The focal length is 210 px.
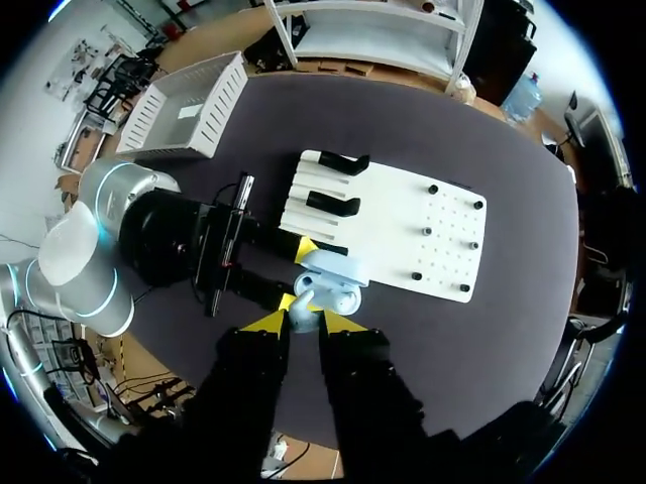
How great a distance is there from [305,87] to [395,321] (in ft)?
1.392

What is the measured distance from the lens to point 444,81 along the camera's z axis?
0.985 m

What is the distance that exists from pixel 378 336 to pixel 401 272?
0.198 metres

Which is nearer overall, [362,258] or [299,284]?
[299,284]

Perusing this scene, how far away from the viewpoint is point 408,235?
26.3 centimetres

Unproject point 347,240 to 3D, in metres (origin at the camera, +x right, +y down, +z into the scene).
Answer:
(0.049, 0.007, 0.278)

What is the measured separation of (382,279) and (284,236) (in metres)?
0.163

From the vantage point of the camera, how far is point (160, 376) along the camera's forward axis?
0.822 metres

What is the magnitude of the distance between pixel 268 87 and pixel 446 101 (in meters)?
0.348

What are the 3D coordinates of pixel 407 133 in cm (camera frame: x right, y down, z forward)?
(15.3, -16.1, 28.6)

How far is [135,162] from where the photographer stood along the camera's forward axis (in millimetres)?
411

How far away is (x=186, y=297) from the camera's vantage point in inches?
12.90

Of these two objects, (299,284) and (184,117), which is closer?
(299,284)

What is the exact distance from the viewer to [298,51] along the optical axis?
108.7cm

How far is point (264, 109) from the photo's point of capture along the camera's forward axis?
0.344 metres

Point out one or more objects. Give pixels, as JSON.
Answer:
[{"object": "small pale blue earbud", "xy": [304, 310]}]

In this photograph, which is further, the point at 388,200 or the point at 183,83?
the point at 183,83

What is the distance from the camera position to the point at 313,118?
320 millimetres
